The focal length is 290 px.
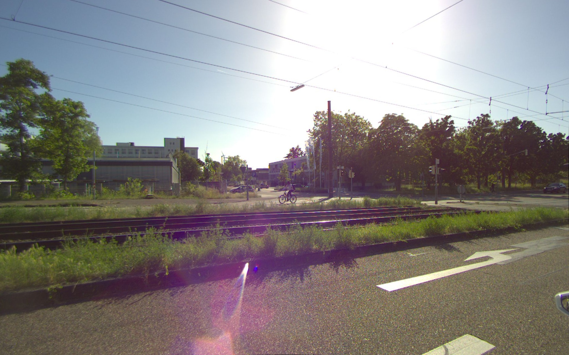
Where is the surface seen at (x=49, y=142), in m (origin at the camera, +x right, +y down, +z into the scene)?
(-19.42, -2.97, 23.92)

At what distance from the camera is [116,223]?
385 inches

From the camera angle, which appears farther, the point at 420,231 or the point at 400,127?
the point at 400,127

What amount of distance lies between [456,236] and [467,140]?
57.3 m

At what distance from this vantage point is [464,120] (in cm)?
5464

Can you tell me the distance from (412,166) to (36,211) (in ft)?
146

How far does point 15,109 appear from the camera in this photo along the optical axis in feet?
73.2

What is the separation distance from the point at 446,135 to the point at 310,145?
23.3 metres

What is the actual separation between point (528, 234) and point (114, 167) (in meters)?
46.1

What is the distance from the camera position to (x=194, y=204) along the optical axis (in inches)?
492

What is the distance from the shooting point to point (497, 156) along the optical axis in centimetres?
5144

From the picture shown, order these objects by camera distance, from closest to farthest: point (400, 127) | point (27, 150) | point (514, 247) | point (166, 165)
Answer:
point (514, 247) → point (27, 150) → point (166, 165) → point (400, 127)

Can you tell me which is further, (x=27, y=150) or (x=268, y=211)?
(x=27, y=150)

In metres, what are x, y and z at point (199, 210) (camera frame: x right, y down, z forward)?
(-3.75, 1.28, 12.60)

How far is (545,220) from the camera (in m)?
11.0

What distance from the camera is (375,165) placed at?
47.0 meters

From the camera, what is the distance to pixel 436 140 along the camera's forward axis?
49.3m

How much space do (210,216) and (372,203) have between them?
10.2 m

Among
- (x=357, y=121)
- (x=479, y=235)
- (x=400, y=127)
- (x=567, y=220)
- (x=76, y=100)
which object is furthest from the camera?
(x=357, y=121)

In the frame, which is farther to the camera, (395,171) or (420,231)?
(395,171)

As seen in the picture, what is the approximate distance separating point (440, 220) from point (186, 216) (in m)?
8.63

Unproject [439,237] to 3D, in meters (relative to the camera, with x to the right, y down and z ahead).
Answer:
(3.92, 1.42, 7.49)

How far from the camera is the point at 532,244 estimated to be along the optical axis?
6.98 metres
